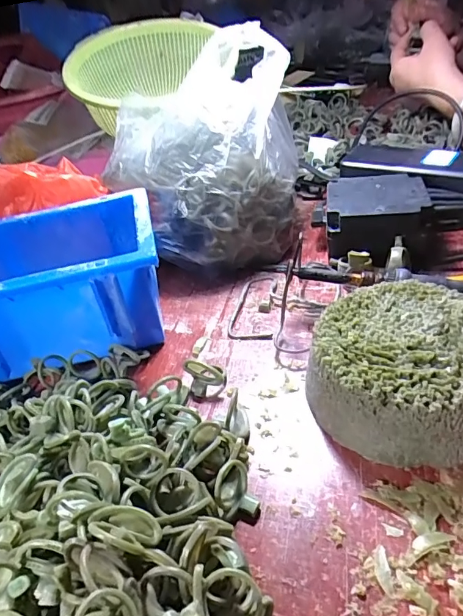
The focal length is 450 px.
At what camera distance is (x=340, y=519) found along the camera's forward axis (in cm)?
20.8

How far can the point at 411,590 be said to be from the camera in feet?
0.590

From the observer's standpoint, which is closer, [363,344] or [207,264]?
[363,344]

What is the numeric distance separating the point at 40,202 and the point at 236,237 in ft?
0.532

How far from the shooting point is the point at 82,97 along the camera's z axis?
0.472 meters

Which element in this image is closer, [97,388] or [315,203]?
[97,388]

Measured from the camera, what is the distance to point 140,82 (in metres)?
0.571

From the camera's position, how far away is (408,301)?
259mm

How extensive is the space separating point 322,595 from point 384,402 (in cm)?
8.6

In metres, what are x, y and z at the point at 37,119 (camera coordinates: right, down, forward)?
(-0.282, -0.274, 0.655)

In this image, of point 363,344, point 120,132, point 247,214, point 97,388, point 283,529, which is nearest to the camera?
point 283,529

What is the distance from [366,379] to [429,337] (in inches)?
1.68

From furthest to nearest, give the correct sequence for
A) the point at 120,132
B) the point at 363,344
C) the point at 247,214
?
1. the point at 120,132
2. the point at 247,214
3. the point at 363,344

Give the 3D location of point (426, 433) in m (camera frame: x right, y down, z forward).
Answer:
(0.091, 0.059, 0.211)

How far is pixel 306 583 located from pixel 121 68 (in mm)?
584

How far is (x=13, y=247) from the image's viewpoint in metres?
0.365

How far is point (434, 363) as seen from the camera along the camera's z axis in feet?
0.720

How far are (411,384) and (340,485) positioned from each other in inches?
2.42

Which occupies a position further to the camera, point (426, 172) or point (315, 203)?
point (315, 203)

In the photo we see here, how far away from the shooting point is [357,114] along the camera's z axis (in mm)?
626

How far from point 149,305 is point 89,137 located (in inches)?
16.38

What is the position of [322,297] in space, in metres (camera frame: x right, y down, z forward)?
(0.070, -0.008, 0.349)

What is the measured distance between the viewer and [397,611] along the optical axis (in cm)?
17.6
